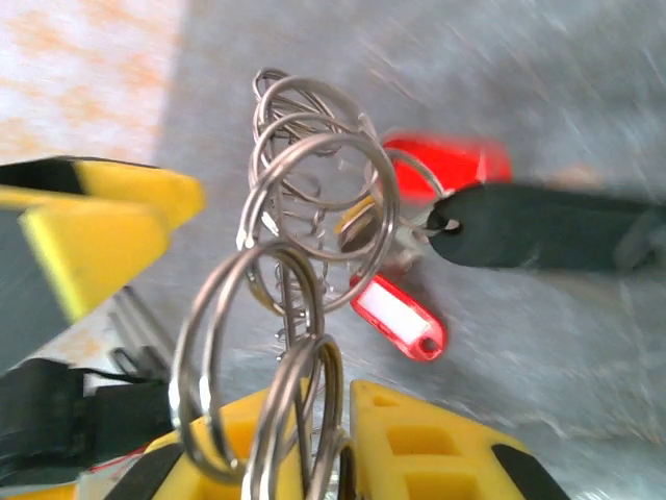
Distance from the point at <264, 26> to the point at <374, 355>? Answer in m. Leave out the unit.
0.301
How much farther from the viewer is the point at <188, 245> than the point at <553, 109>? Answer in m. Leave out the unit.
0.270
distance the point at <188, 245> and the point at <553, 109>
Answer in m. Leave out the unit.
0.361
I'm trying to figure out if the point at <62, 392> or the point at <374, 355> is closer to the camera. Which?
point at <374, 355>
